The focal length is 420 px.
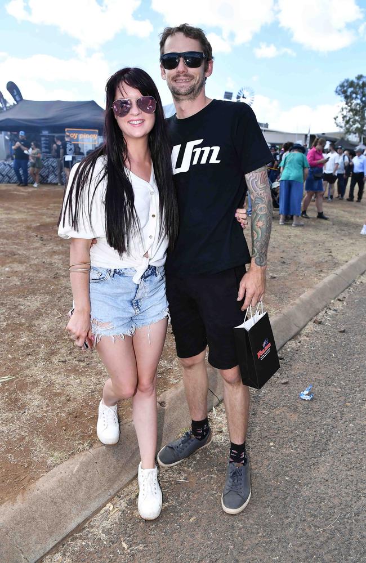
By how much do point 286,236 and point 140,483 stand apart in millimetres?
7387

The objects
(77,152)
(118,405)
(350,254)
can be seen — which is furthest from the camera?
(77,152)

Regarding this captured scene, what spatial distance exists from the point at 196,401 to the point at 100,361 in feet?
4.03

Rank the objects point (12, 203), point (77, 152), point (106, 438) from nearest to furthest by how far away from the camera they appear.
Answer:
1. point (106, 438)
2. point (12, 203)
3. point (77, 152)

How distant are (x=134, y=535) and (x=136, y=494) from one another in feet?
0.86

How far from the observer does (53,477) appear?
2.24m

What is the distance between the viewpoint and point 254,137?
2.06m

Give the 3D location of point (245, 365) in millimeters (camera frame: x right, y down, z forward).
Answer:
(323, 438, 2178)

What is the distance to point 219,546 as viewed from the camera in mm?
2012

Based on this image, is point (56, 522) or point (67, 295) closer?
point (56, 522)

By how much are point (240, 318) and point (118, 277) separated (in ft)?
2.23

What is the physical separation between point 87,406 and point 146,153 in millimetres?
1770

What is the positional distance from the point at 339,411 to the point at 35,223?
25.8ft

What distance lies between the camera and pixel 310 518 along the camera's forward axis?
217 cm

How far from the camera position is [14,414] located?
9.04 feet

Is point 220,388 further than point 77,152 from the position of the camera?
No

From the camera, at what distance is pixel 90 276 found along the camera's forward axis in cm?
204

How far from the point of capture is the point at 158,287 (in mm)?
2191

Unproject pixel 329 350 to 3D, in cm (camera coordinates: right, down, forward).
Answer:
(141, 67, 405)

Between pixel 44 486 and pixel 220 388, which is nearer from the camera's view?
pixel 44 486

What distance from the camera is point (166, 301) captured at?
2260 mm

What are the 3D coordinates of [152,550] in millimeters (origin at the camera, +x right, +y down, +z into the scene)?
(-143, 1279, 1993)

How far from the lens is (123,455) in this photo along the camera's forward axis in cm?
251
